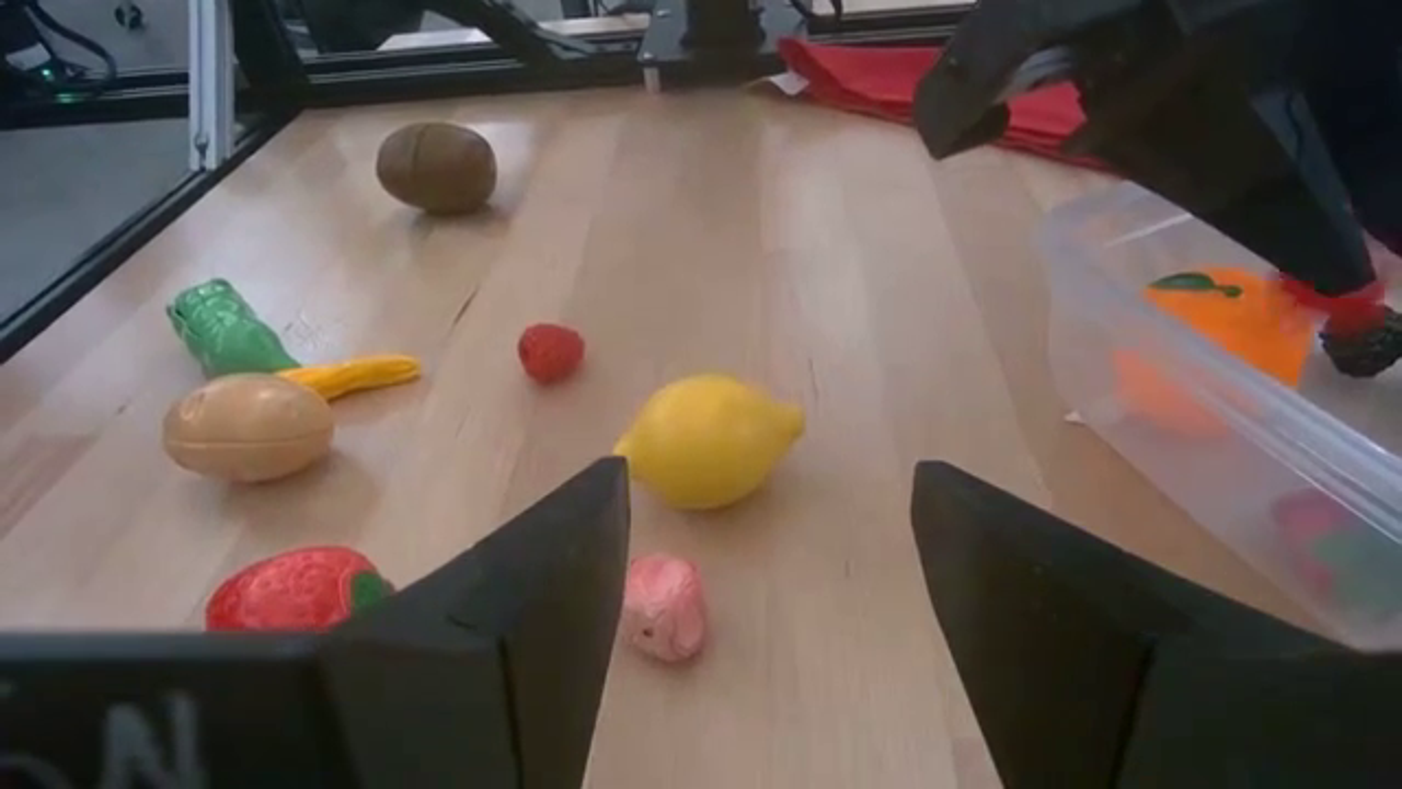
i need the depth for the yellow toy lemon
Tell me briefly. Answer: Depth: 22.2 cm.
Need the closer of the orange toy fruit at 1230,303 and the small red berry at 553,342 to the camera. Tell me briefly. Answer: The orange toy fruit is nearer the lens.
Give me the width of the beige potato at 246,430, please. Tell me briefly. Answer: 3.8 cm
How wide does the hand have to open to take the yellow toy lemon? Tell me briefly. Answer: Around 4.4 cm across.
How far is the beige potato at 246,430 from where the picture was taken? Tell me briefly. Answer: That's 25.0 cm.
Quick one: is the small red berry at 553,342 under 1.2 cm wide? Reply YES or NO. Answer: NO
